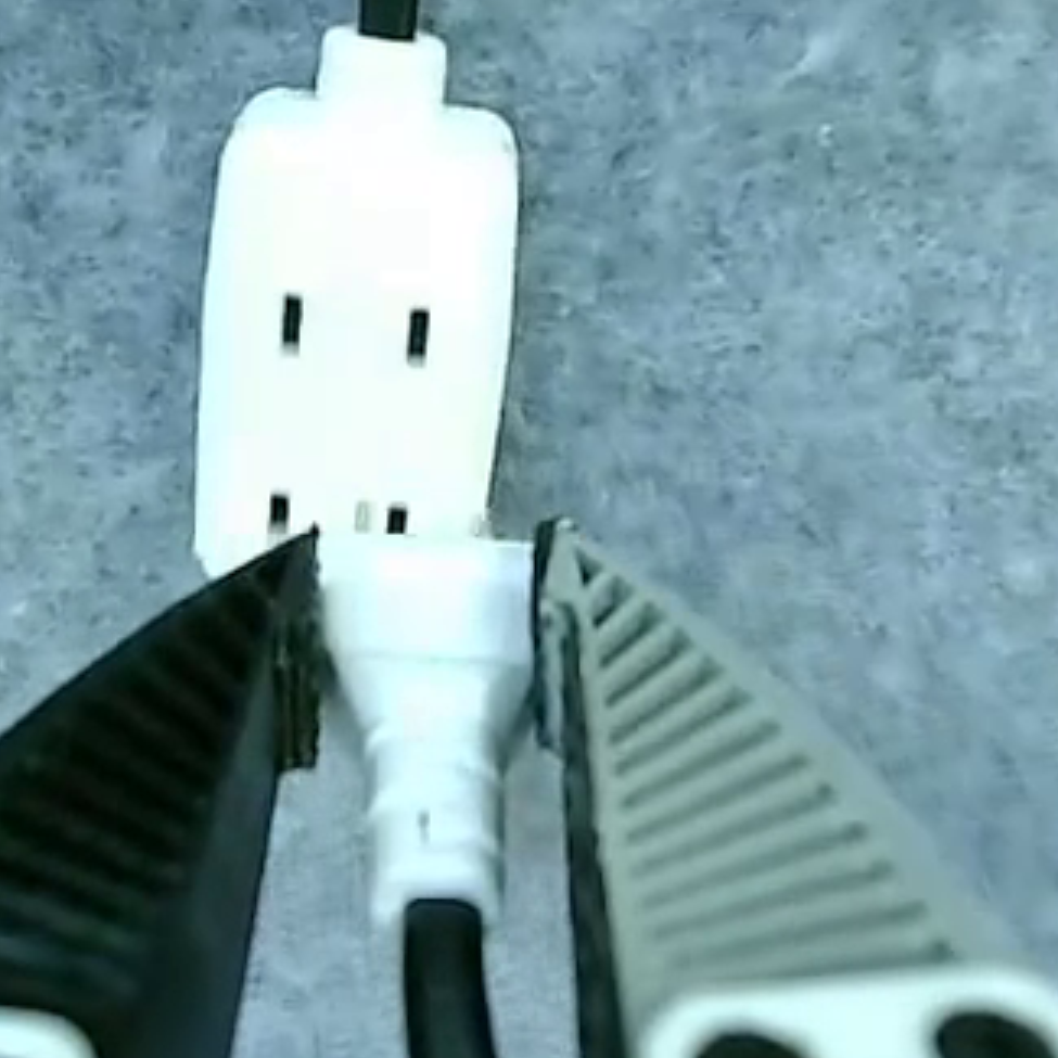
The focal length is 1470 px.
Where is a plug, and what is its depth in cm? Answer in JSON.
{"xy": [359, 255], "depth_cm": 14.0}
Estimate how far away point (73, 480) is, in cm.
17.3
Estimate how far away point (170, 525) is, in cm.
17.5
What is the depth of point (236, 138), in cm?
14.0
